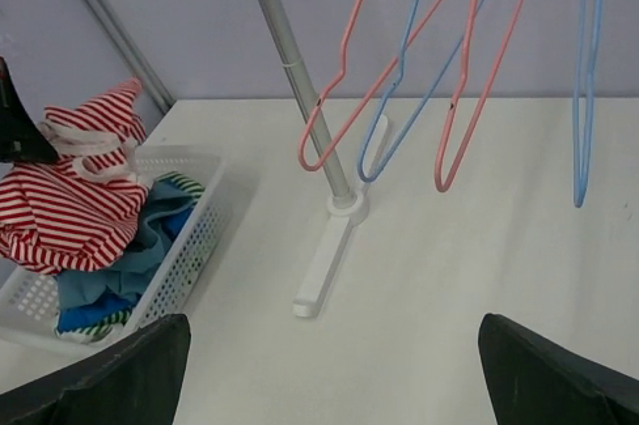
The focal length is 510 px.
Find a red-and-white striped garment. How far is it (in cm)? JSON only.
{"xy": [53, 217], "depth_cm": 54.1}
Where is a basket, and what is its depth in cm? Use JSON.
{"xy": [21, 314], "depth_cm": 71.8}
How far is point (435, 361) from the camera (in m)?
0.57
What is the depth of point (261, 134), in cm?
93.5
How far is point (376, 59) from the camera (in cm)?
83.7
